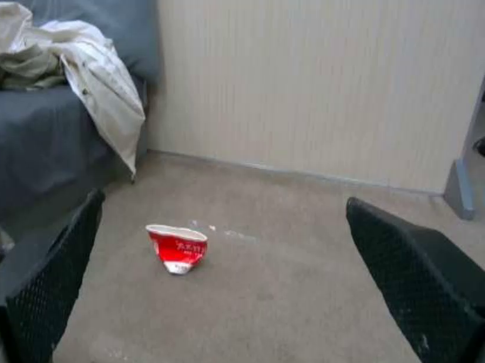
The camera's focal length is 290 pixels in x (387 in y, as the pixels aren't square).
<question>What's the span of the crushed red-and-white cup seen at (180, 248) along its longest direction? Round it.</question>
<answer>13cm</answer>
